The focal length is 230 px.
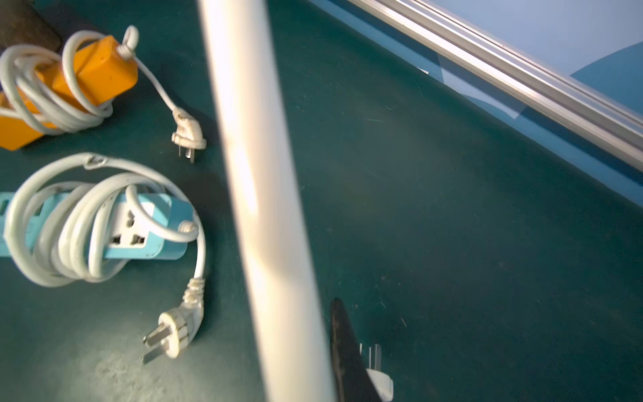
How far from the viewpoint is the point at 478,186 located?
29.6cm

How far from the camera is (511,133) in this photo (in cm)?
33.7

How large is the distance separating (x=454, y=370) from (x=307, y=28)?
18.75 inches

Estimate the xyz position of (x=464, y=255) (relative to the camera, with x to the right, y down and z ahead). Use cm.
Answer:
(16.5, 7.0, 26.0)

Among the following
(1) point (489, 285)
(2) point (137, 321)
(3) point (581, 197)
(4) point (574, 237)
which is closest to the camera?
(2) point (137, 321)

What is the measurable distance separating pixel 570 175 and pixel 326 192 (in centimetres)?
34.7

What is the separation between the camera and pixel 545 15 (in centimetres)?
25.6

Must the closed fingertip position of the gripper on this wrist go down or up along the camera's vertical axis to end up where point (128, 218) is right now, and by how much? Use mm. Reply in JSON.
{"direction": "up", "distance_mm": 28}

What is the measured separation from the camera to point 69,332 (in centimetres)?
20.4

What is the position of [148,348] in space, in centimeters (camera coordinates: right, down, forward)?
(-15.7, 13.4, 20.5)

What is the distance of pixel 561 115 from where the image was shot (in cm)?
26.2

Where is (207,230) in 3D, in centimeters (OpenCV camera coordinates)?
(-12.4, 4.1, 24.7)

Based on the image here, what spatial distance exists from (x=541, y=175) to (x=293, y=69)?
1.251ft

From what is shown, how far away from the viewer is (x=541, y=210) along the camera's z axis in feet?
0.95

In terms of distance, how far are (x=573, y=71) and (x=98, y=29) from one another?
2.148 ft

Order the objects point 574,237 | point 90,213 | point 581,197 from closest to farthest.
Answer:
point 90,213 < point 574,237 < point 581,197

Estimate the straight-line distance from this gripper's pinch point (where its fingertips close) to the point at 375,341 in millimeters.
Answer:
161

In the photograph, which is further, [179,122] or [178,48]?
[178,48]

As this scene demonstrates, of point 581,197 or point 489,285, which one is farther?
point 581,197

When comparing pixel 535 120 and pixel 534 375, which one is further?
pixel 535 120

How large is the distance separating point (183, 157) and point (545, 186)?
475 millimetres

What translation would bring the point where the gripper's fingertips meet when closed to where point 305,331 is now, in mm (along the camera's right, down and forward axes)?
(-6, -7, -20)

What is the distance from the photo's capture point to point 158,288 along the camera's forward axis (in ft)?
0.73

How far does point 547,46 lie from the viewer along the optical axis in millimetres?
271

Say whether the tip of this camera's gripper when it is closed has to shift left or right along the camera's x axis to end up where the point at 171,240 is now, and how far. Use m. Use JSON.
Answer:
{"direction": "left", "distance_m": 0.121}

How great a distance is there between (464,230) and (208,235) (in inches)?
11.68

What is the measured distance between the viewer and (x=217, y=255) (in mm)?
239
